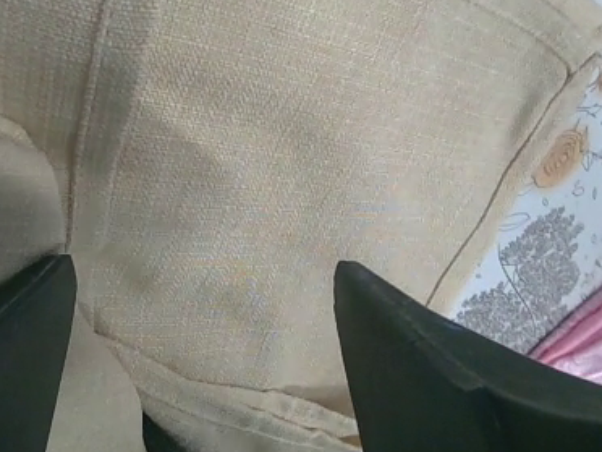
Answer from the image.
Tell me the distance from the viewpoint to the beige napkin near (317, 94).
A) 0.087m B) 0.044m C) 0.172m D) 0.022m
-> C
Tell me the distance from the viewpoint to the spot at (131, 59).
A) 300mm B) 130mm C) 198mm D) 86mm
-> B
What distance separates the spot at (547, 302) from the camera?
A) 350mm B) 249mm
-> A
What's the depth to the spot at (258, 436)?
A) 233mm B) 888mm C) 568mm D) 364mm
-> A
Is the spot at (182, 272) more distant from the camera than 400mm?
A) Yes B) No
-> B
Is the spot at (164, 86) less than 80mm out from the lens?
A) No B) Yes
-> A
